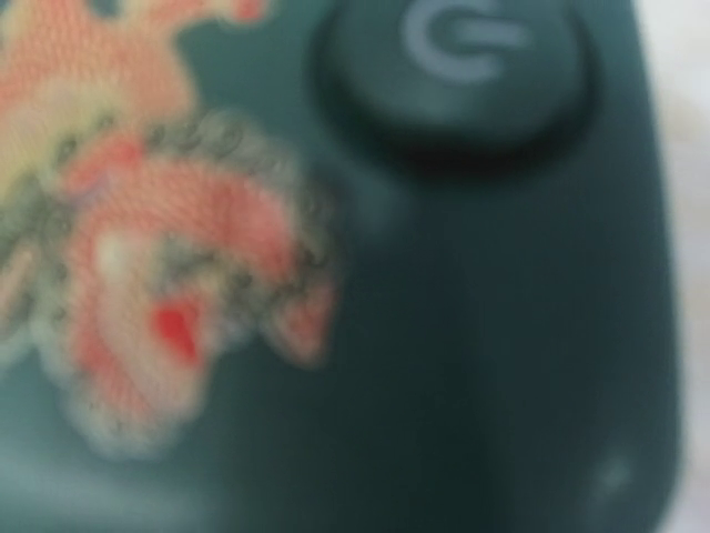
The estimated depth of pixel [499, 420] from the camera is 11.0 cm.
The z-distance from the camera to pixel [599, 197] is 12.3 cm.
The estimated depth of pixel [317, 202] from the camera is 12.4 cm.
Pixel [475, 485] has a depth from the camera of 10.6 cm.
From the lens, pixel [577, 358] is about 11.3 cm away.
